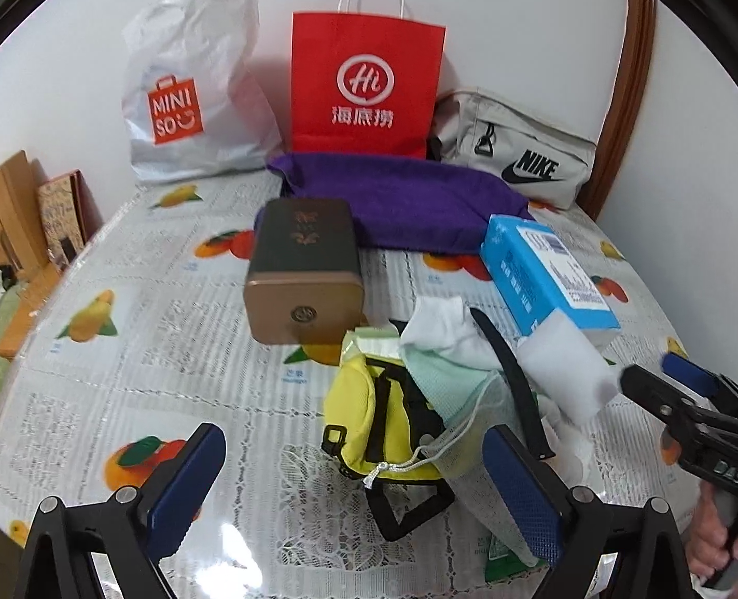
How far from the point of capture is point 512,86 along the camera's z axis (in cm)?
51.5

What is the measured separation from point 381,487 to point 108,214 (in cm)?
85.4

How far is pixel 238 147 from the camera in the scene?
41.5 cm

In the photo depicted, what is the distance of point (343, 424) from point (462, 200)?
401 mm

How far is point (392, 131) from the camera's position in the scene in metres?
0.47

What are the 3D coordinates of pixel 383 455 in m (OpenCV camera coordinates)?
(0.008, 0.083, 0.156)

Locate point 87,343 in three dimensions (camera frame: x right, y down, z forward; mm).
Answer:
(-251, 30, 201)

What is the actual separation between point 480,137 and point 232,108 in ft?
1.30

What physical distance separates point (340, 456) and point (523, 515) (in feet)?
0.34

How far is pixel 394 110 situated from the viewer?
17.52 inches

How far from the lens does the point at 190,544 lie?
0.12m

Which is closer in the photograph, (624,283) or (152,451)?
(152,451)

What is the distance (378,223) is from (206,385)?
21.5 cm

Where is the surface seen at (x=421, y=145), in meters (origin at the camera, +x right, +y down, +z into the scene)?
(0.091, -0.262, 0.492)

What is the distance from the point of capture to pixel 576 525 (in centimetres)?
4.9

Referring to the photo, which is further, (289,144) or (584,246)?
(289,144)

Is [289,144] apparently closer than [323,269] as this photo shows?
No

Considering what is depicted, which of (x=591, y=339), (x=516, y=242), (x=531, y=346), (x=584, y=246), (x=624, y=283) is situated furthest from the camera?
(x=584, y=246)

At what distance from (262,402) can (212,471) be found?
0.11 m

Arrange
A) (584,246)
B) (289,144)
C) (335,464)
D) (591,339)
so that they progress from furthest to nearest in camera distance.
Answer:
1. (289,144)
2. (584,246)
3. (591,339)
4. (335,464)

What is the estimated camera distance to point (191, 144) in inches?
14.63

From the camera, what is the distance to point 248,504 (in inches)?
5.70

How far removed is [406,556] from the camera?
0.443ft
